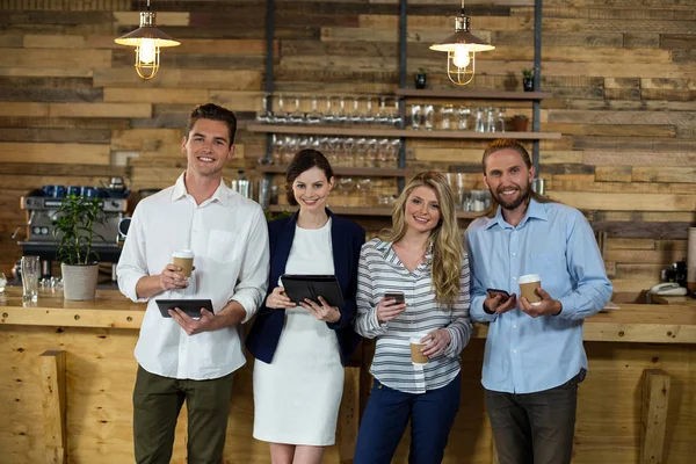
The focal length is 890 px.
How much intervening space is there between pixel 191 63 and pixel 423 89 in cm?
168

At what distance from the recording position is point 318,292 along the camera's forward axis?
286 cm

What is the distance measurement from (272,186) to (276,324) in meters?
3.38

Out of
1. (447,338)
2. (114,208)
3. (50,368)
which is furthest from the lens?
(114,208)

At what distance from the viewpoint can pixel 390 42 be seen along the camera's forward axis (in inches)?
253

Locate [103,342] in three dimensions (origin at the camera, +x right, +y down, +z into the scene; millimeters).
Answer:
(-1006, 456, 3686)

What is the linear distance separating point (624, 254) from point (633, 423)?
305 cm

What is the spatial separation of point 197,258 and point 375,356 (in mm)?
688

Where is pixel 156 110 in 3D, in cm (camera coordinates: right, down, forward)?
(-139, -88, 648)

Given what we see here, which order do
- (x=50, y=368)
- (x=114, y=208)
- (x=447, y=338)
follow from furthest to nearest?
(x=114, y=208)
(x=50, y=368)
(x=447, y=338)

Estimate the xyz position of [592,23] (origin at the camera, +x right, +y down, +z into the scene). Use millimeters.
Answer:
(1750, -1492, 6414)

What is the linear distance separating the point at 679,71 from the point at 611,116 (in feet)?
1.92

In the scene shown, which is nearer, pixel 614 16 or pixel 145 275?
pixel 145 275

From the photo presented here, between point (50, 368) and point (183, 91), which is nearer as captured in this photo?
point (50, 368)

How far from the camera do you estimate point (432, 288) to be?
2980 mm

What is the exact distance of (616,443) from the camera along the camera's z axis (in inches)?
143

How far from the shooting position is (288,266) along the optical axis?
10.1 feet

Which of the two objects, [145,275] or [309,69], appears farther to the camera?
[309,69]

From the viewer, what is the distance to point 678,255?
6480 millimetres

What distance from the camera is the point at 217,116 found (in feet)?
10.0

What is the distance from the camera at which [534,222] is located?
3.02 meters

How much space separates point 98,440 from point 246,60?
136 inches

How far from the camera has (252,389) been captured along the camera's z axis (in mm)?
3621
